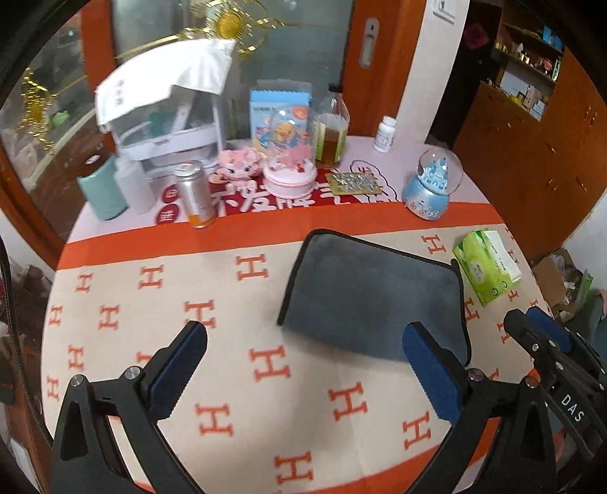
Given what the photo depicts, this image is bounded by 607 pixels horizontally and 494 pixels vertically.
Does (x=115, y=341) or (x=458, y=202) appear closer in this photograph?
(x=115, y=341)

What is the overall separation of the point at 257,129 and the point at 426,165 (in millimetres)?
361

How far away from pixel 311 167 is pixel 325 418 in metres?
0.429

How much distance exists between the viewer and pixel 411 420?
23.9 centimetres

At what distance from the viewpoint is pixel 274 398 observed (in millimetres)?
253

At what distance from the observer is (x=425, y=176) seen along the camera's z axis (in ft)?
1.304

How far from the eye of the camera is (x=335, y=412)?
0.247 meters

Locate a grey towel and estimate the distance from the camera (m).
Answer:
(372, 293), 0.336 m

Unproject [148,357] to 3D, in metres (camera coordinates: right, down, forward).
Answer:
(-0.218, 0.142, 0.258)

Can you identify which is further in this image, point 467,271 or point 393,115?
point 393,115

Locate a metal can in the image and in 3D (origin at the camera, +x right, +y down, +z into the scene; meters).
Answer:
[195, 198], at (-0.170, -0.094, 0.339)

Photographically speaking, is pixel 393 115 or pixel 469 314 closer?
pixel 469 314

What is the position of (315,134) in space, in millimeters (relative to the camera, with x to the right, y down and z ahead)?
(27, -257, 445)

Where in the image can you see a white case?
(163, 114)

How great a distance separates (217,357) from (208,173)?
1.300 feet

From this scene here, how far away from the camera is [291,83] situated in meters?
0.375

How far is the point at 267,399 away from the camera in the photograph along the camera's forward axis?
252mm

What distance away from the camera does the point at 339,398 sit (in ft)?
0.847

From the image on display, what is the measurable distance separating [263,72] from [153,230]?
1.555ft

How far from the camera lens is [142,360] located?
0.832ft
